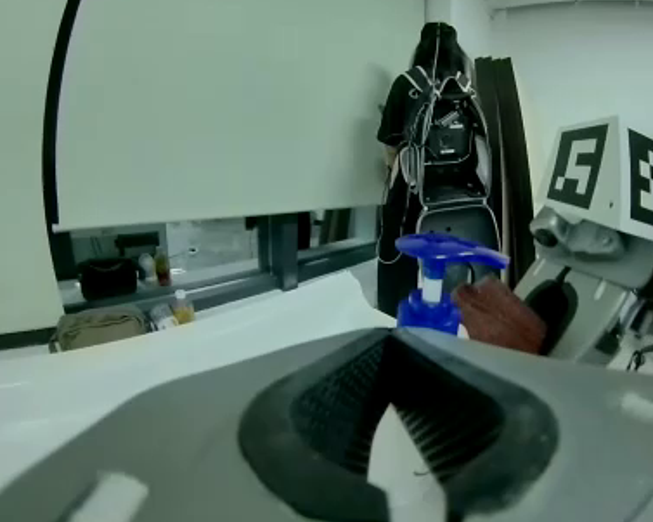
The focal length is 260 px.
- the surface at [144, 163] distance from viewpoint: 67 centimetres.
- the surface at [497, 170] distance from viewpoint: 124 centimetres.
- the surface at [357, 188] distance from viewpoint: 120 centimetres.
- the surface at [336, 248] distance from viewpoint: 153 centimetres.
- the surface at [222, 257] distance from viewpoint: 267 centimetres.
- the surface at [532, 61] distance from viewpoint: 131 centimetres.
